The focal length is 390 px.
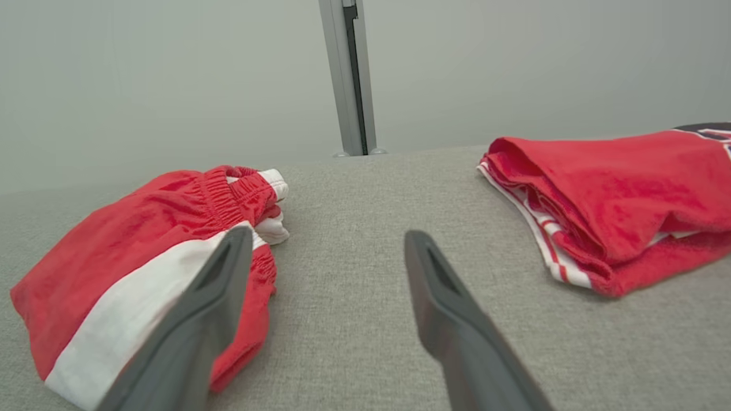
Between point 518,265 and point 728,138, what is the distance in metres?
0.20

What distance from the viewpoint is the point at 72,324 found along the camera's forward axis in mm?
182

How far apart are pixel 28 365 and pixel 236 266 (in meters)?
0.24

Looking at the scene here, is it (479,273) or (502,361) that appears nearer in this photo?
(502,361)

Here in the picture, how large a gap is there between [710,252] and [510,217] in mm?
113

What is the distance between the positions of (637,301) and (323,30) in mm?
566

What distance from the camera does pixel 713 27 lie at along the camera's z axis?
1.880ft

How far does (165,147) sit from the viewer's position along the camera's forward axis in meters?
0.76

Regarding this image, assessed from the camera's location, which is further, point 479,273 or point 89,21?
point 89,21

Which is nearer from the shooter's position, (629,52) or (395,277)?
(395,277)

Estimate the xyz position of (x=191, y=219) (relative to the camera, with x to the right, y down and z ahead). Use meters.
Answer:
(-0.103, 0.008, 0.219)

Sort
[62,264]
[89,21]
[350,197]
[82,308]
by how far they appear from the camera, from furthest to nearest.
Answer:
[89,21]
[350,197]
[62,264]
[82,308]

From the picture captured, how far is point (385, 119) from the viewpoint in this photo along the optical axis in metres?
0.69

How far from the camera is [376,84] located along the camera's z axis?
2.172ft

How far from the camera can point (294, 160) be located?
29.38 inches

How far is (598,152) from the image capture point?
29.1 centimetres

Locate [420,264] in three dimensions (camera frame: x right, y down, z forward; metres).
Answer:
(0.013, 0.014, 0.094)

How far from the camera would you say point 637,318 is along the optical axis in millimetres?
207

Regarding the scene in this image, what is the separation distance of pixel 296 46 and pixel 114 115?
405 millimetres

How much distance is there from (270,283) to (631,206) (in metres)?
0.22

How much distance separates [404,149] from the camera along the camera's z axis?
0.72 metres

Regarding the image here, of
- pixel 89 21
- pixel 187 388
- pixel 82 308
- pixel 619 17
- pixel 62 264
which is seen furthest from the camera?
pixel 89 21

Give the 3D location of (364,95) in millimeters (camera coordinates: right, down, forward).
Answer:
(-3, -192, 677)
